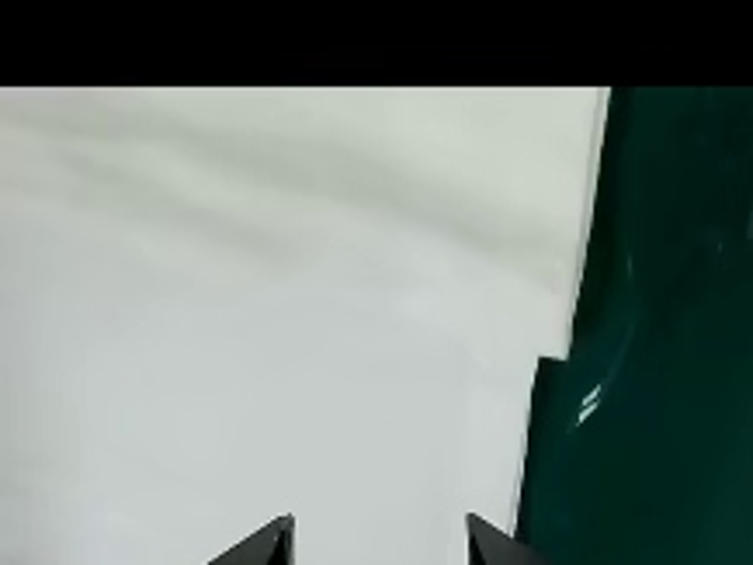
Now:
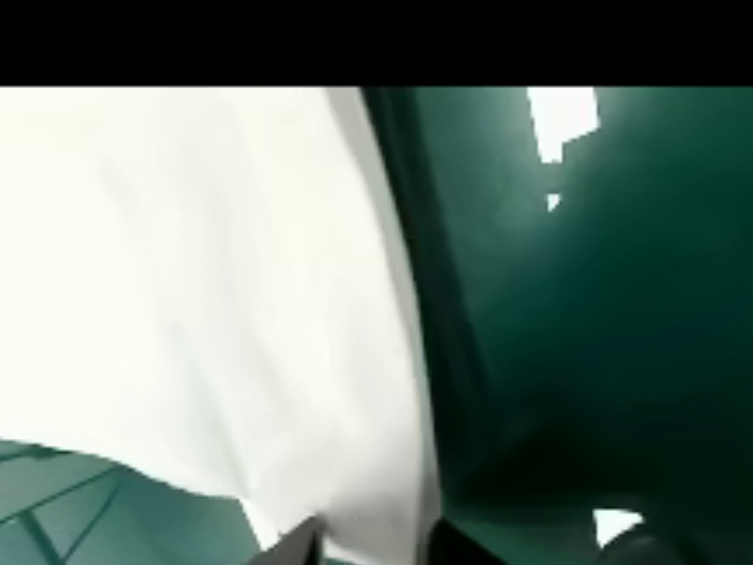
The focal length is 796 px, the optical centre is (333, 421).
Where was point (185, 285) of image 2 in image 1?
out of view
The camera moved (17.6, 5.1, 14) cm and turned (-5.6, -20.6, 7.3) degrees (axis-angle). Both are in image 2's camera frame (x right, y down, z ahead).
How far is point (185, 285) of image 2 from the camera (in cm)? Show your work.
Same point in image 1: out of view, so can't triangulate
Depth by eye ≈ 17.1 cm
